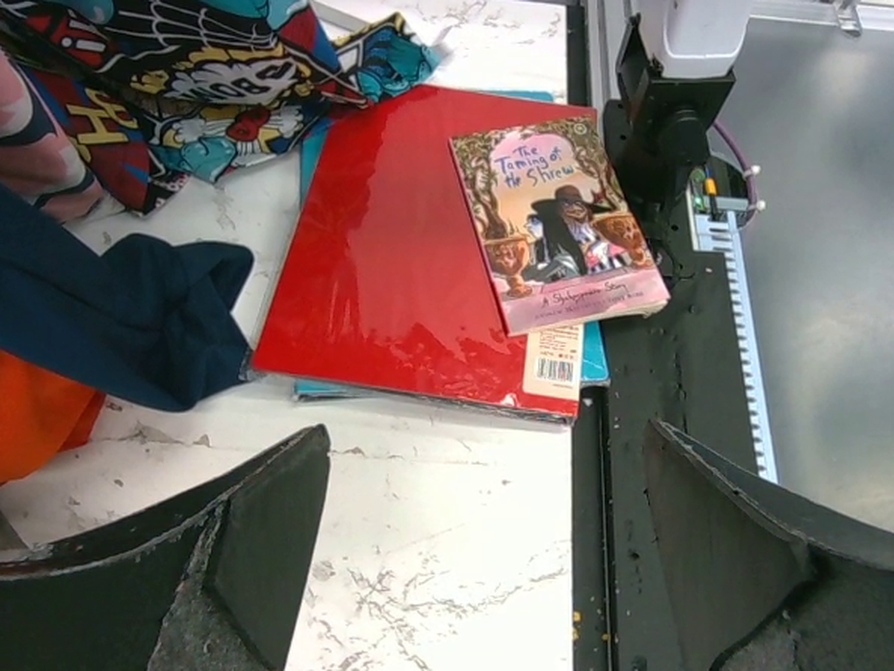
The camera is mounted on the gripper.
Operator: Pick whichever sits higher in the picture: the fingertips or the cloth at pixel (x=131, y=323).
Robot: the cloth at pixel (x=131, y=323)
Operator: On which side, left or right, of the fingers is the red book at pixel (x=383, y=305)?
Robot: left
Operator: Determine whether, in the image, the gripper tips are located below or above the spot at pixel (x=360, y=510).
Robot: above
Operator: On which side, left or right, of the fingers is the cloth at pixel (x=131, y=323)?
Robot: left
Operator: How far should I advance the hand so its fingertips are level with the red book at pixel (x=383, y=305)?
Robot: 23.6 centimeters
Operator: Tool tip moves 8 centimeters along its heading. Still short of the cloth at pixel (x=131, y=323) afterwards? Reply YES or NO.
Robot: YES
